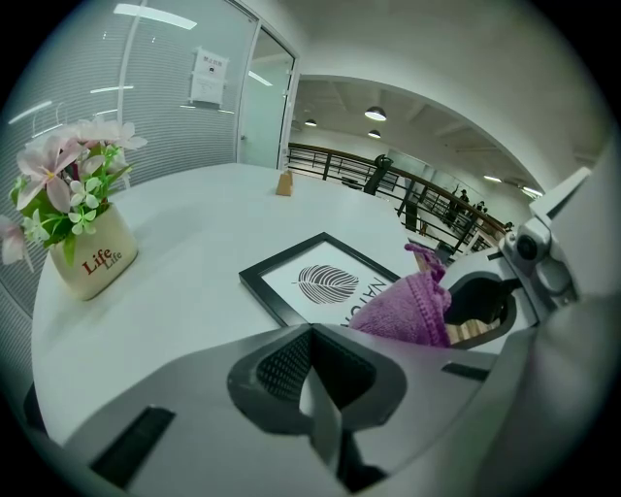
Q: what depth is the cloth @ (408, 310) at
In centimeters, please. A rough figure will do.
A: 7 centimeters
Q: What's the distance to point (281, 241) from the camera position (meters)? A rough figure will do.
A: 0.22 meters
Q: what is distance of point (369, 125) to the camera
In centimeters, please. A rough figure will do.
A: 352 centimeters
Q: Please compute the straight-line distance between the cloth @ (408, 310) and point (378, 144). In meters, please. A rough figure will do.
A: 5.49 meters
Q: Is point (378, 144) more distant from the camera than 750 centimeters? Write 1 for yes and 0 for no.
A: 0
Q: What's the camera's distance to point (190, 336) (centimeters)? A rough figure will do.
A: 9 centimeters
